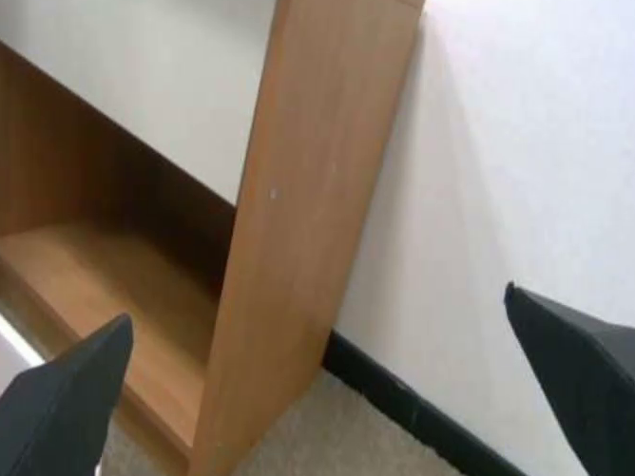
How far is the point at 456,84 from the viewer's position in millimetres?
593

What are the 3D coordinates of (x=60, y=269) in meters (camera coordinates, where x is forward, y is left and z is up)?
(0.590, 0.344, -0.031)

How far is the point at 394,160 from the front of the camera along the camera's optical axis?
64.4cm

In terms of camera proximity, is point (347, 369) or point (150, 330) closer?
point (150, 330)

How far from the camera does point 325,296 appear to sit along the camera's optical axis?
24.96 inches

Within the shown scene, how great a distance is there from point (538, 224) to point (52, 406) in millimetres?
587

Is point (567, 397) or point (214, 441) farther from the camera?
point (214, 441)

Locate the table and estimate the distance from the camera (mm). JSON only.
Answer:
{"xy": [302, 199], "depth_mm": 460}

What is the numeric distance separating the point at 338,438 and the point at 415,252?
22.2 cm

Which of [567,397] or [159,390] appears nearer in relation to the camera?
[567,397]

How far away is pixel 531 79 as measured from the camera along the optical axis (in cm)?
55.7

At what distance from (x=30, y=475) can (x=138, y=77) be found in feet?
1.223

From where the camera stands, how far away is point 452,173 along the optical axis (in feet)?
2.009

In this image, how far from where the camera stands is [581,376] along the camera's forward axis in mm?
93

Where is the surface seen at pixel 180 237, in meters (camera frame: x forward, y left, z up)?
(0.751, 0.229, 0.001)

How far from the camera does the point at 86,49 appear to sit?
42.5 centimetres

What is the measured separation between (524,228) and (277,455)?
1.228ft

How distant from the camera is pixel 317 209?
497mm
